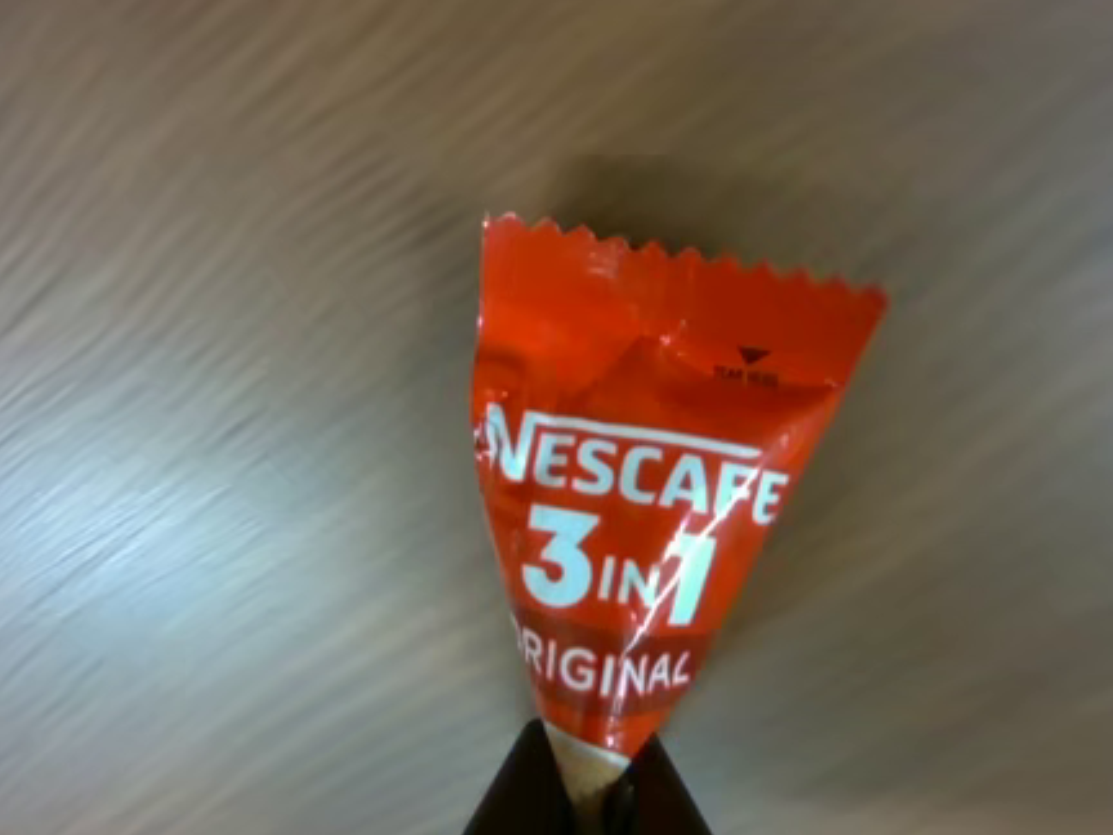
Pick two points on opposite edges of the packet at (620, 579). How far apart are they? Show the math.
True size ≈ 5.1 cm
Edges: (574, 807), (688, 254)
Apparent size = √((688 - 574)² + (807 - 254)²) = 565 px
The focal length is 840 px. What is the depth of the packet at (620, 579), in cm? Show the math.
Distance = focal length × true size / apparent size = 840 × 5.1 / 565 = 7.6 cm
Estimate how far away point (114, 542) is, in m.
0.10
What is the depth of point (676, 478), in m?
0.07
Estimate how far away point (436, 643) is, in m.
0.10
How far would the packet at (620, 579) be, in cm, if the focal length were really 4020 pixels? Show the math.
Distance = focal length × true size / apparent size = 4020 × 5.1 / 565 = 36.3 cm
